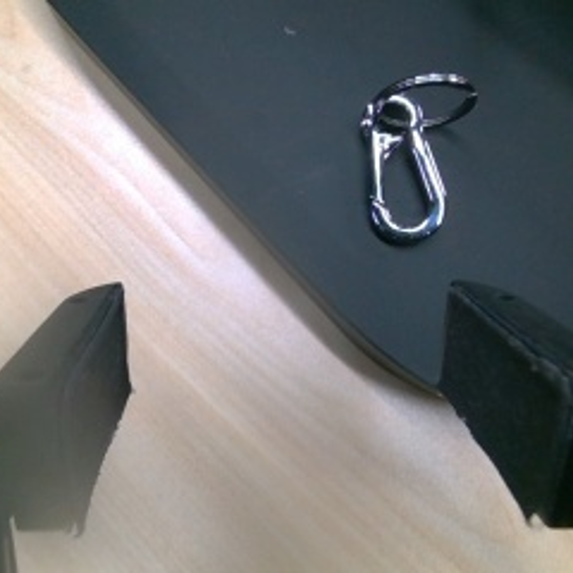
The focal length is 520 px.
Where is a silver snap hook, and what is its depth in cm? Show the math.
Pixel: (395, 122)
Edge pixels: (383, 238), (428, 74)
Apparent size = √((428 - 383)² + (238 - 74)²) = 170 px
Real size ≈ 5.9 cm
Depth = focal length · real size / apparent size = 520 · 5.9 / 170 = 18.0 cm
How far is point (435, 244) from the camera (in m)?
0.17
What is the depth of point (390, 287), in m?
0.17
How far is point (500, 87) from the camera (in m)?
0.17
